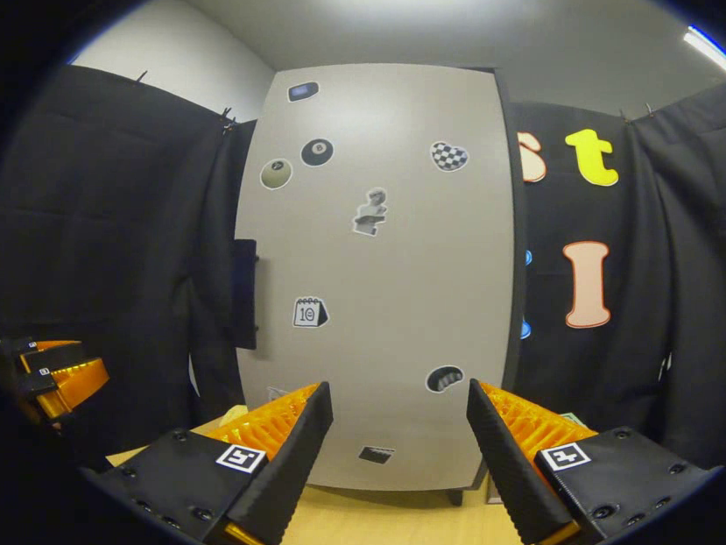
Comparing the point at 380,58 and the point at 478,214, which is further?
the point at 380,58

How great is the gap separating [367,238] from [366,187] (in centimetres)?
7.6

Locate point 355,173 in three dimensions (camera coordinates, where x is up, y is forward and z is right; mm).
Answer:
(147, 348, -12)

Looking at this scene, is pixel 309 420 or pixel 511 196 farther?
pixel 511 196

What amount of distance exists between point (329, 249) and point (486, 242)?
198 mm

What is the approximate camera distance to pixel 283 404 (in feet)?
0.404

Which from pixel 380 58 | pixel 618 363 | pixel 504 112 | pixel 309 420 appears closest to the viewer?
pixel 309 420

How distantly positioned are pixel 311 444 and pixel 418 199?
313mm

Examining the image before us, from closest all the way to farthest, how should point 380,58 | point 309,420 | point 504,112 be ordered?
point 309,420 → point 504,112 → point 380,58

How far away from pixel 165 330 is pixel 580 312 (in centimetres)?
124.9

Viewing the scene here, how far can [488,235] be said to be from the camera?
31.4 cm

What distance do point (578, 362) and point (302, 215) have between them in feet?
2.941

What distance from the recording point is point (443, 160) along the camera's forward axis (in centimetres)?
32.4

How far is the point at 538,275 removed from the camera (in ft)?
2.253

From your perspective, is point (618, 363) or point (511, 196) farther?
point (618, 363)

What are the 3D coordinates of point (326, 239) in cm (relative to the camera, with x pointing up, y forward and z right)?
(4.8, 35.7, -4.8)

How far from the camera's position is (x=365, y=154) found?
34.5 centimetres

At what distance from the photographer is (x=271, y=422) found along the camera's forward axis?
0.341 feet

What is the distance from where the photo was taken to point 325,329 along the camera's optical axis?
14.18 inches

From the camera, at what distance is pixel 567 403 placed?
0.649m

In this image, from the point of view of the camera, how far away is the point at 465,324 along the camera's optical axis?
12.56 inches

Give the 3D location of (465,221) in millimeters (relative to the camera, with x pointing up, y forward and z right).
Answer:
(72, 320, 125)

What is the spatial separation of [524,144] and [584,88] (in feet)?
3.475
